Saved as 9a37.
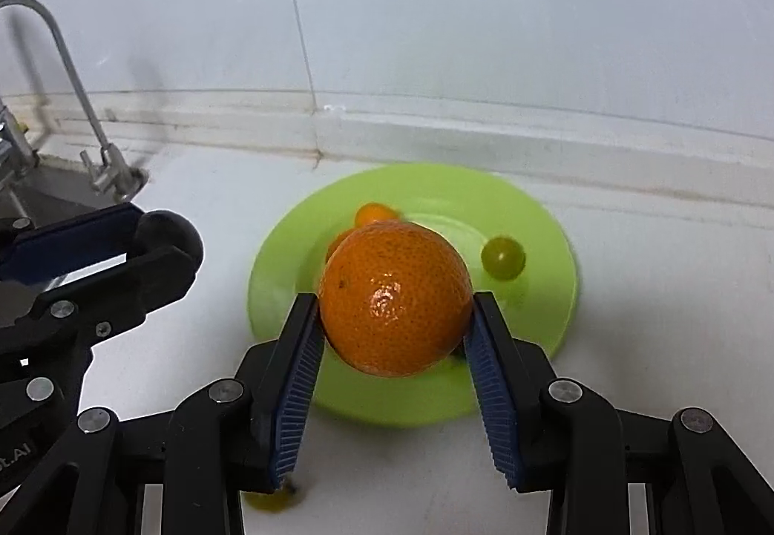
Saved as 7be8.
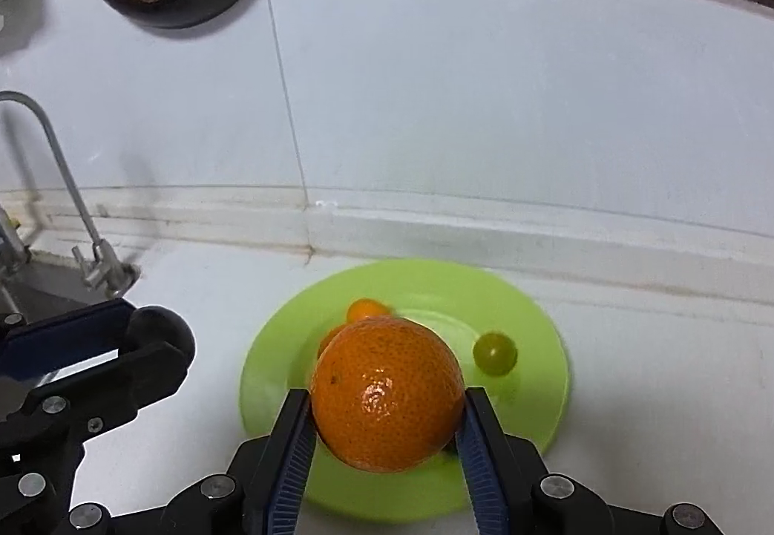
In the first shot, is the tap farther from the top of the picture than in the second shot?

no

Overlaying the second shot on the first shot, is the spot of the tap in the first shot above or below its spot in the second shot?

above

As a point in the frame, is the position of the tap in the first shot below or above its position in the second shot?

above

